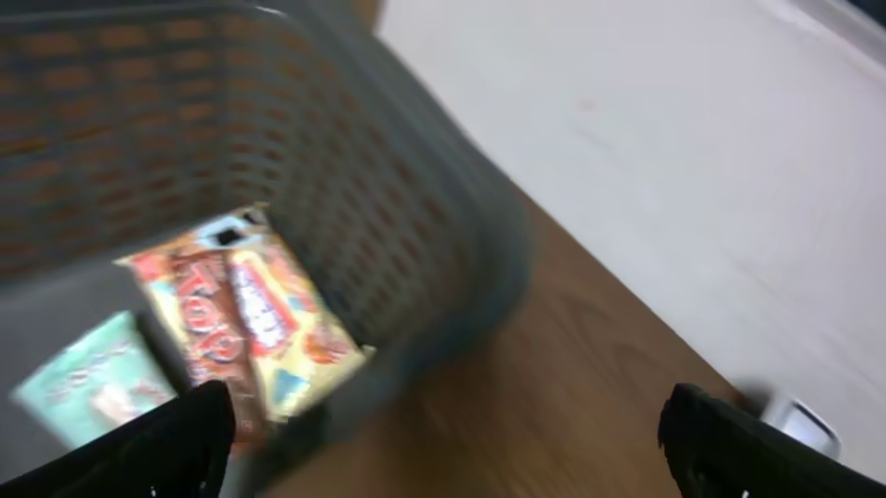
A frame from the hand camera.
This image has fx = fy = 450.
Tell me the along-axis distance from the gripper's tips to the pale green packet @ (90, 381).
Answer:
around 18.3 centimetres
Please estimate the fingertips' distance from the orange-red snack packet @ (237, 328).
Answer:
around 33.4 centimetres
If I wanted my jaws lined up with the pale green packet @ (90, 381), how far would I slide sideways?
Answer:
left 26.5 centimetres
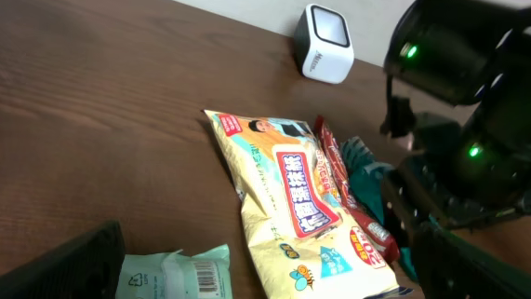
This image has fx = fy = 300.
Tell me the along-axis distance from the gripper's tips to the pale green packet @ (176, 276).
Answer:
around 6.2 centimetres
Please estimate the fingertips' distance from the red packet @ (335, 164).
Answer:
around 23.9 centimetres
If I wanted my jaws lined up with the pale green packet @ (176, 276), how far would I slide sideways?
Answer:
left 5.7 centimetres
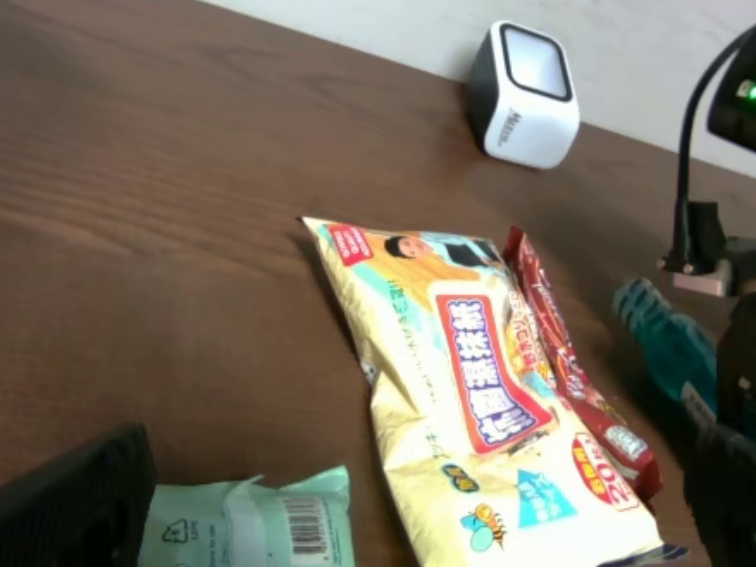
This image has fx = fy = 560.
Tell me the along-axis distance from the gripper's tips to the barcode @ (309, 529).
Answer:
around 6.7 centimetres
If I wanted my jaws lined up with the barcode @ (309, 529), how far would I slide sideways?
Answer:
left 3.8 centimetres
